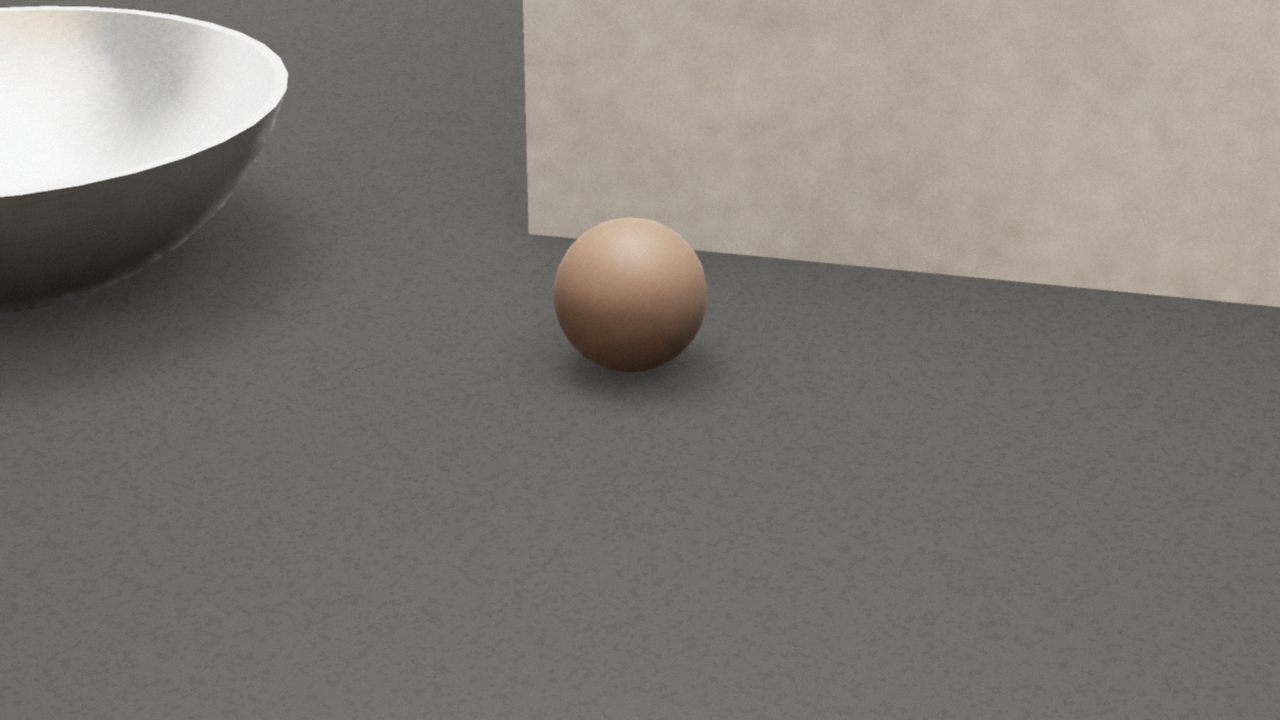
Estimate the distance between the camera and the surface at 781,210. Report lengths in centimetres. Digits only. 59.1
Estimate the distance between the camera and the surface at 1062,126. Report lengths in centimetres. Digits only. 56.2
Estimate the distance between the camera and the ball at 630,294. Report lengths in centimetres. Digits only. 51.0
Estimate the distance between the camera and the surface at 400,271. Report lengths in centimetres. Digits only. 58.9
